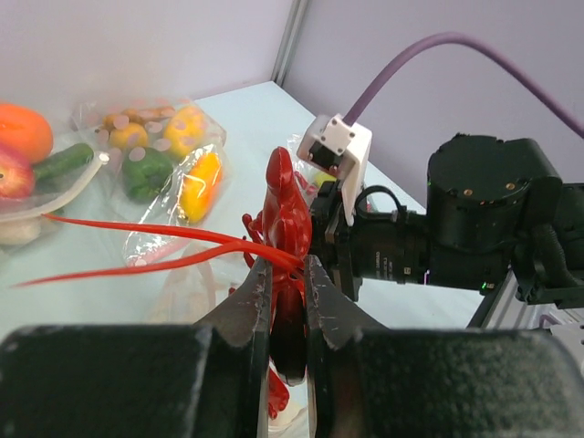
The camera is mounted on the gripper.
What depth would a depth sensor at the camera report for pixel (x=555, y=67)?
About 564 millimeters

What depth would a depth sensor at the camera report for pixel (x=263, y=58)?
About 856 millimeters

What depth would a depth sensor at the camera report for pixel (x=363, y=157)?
About 252 millimeters

